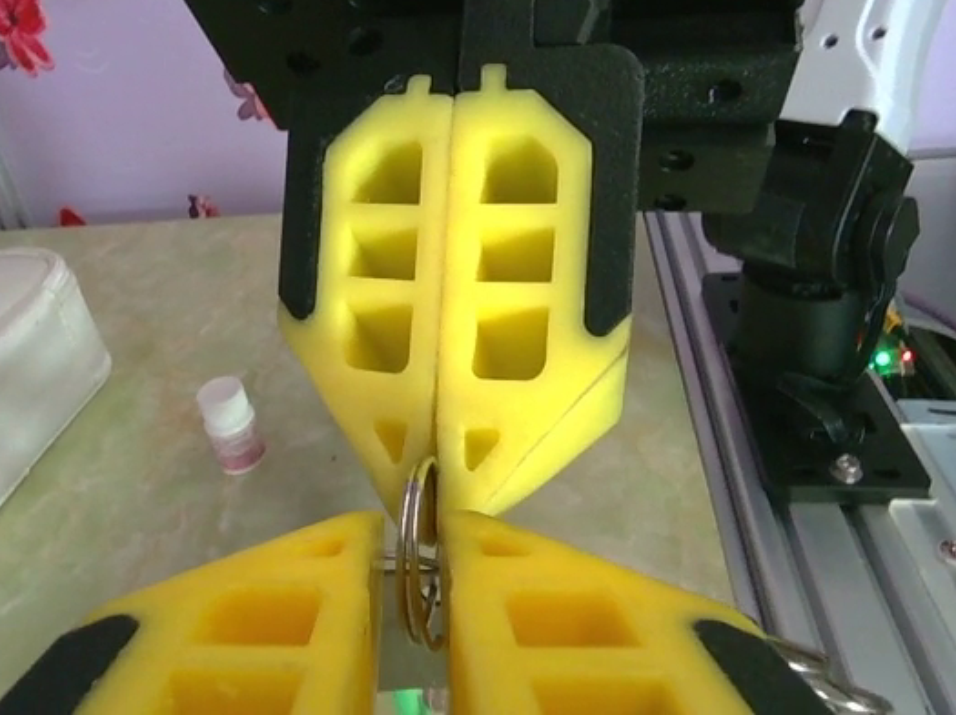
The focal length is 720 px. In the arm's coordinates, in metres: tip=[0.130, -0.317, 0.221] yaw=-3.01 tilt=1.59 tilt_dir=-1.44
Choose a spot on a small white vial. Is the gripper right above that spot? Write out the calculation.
Small white vial: pixel (226, 406)
Going straight down, the gripper lands at: (410, 501)
Gap right in the picture ≈ -0.128 m
Gap up in the picture ≈ 0.236 m
Picture right, in the arm's axes = (cos(yaw), sin(yaw)) = (cos(-3.01), sin(-3.01)) = (-0.991, -0.131)
Picture up, in the arm's axes = (-sin(yaw), cos(yaw)) = (0.131, -0.991)
Move = gap right * picture right + gap up * picture up = -0.128 * (-0.991, -0.131) + 0.236 * (0.131, -0.991) = (0.158, -0.217) m
Goal = tip + move = (0.130, -0.317) + (0.158, -0.217) = (0.288, -0.534) m
Distance to move = sqrt(0.158^2 + (-0.217)^2) = 0.268 m
Lined up (within 0.02 m)? 0.268 >= 0.02, so no
